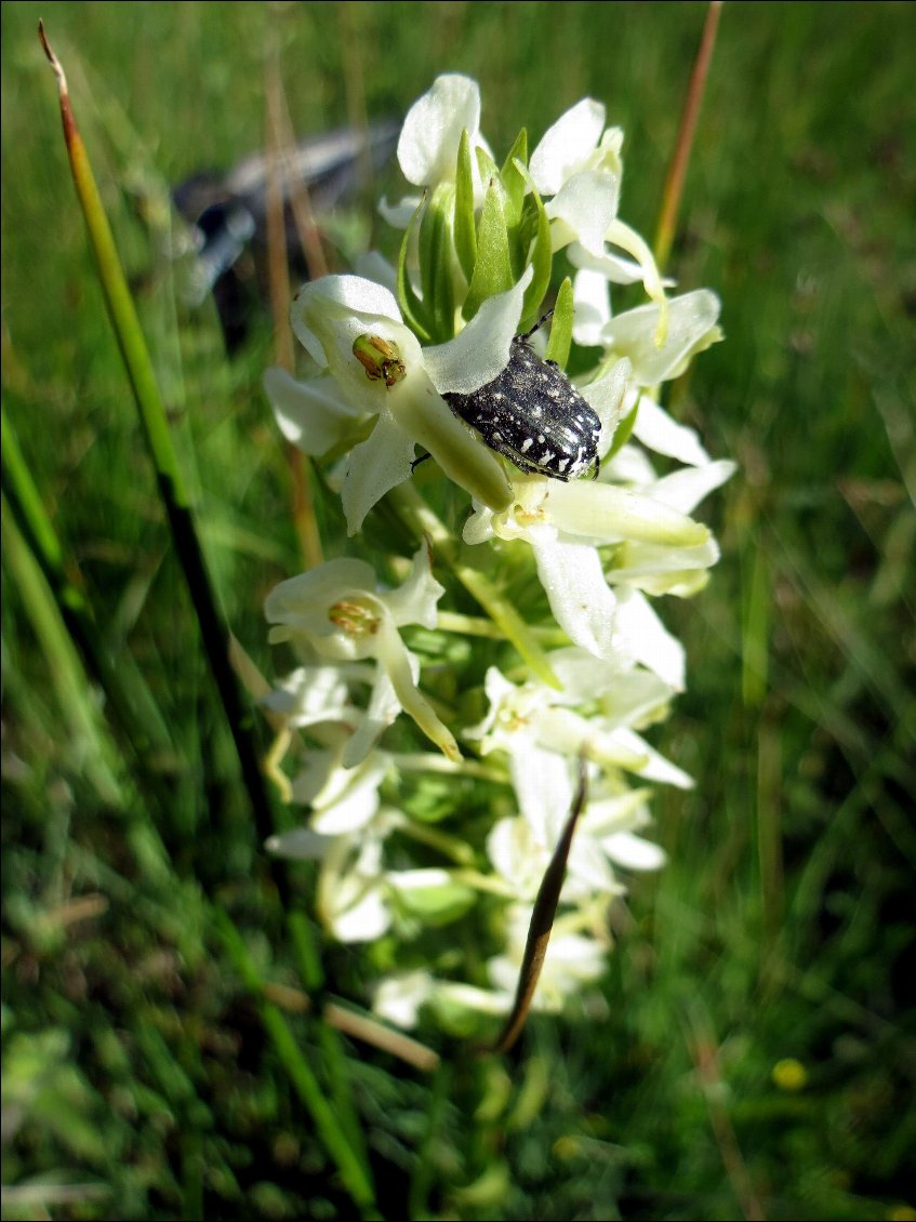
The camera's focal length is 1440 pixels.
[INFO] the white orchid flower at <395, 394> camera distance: 9.3cm.
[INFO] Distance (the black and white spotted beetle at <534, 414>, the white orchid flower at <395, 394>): 0.9cm.
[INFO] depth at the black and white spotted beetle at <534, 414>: 9.1cm.
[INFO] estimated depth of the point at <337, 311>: 9.3cm.
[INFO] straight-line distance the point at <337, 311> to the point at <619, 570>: 3.1cm.
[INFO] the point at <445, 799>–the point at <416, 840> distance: 0.8cm.
